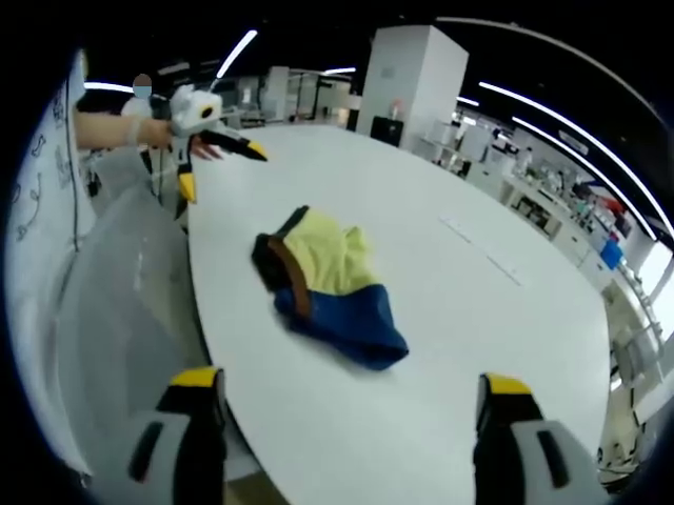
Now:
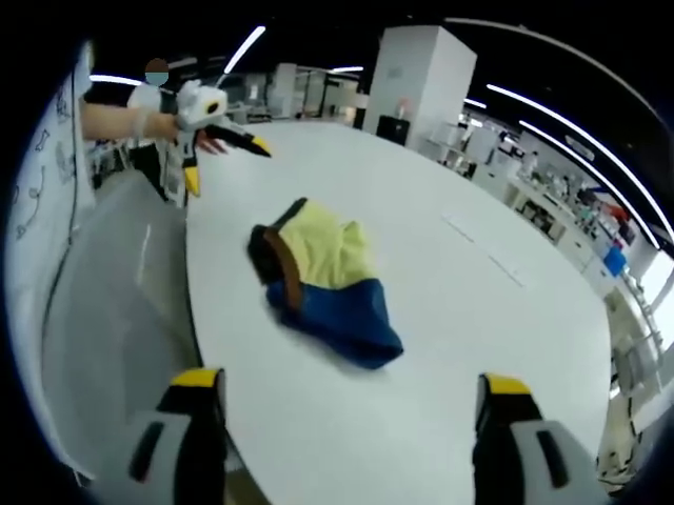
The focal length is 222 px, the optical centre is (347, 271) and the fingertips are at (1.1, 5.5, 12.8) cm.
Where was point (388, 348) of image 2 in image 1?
[393, 350]
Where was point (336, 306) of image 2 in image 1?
[344, 312]
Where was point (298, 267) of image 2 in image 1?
[304, 275]
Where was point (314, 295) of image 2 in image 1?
[321, 302]
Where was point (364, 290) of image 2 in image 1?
[370, 296]
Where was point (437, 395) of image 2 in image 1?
[441, 393]
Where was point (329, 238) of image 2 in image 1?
[333, 245]
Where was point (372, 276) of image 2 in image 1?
[376, 281]
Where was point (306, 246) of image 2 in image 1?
[311, 254]
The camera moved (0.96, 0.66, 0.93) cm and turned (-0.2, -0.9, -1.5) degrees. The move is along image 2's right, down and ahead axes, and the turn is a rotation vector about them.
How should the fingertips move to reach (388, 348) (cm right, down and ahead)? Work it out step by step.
Match in image 1: (393, 350)
Lens distortion: small
With the camera's turn undone = (393, 350) rotated by (0.2, 0.9, 1.5) degrees = (395, 351)
Disparity in x = 395 − 388 = 7 px, too small to triangulate
Depth ≈ 20.8 cm
Right of the camera ≈ 4.0 cm
Down from the camera ≈ 7.7 cm
From the fingertips = (right, down, depth) − fingertips = (4.0, 7.7, 20.8) − (1.1, 5.5, 12.8) = (2.9, 2.2, 8.0) cm
Is that point where the fingertips would close? no
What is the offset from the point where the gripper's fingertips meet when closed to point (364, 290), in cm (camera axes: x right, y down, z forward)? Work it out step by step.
Match in image 1: (370, 296)
Lens distortion: small
With the camera's turn undone = (370, 296) rotated by (0.2, 0.9, 1.5) degrees = (373, 296)
Disparity in x = 373 − 364 = 9 px, too small to triangulate
Depth ≈ 23.1 cm
Right of the camera = (x − centre x) × depth / focal length = (364 − 347) × 23.1 / 222 = 1.8 cm
Down from the camera = (y − centre y) × depth / focal length = (290 − 271) × 23.1 / 222 = 2.0 cm
From the fingertips = (right, down, depth) − fingertips = (1.8, 2.0, 23.1) − (1.1, 5.5, 12.8) = (0.7, -3.5, 10.3) cm
Is that point where the fingertips would close? no
